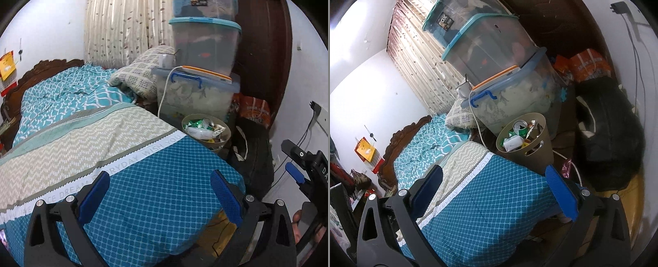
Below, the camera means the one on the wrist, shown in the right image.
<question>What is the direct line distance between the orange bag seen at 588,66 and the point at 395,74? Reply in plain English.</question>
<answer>Roughly 328.1 centimetres in a straight line.</answer>
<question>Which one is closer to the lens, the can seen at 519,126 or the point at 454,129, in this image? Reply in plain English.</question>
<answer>I'd say the can seen at 519,126.</answer>
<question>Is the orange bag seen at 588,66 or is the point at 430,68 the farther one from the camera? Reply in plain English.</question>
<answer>It's the point at 430,68.</answer>
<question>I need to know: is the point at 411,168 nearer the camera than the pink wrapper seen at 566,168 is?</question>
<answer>no</answer>
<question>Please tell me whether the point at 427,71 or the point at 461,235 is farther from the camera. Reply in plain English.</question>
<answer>Probably the point at 427,71.</answer>
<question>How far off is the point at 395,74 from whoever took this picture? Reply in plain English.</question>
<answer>The point at 395,74 sits about 192.2 centimetres away.</answer>
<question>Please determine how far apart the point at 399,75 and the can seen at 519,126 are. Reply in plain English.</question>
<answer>About 294.3 centimetres.</answer>
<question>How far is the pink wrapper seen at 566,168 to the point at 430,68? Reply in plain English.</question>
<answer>Approximately 197.8 centimetres.</answer>
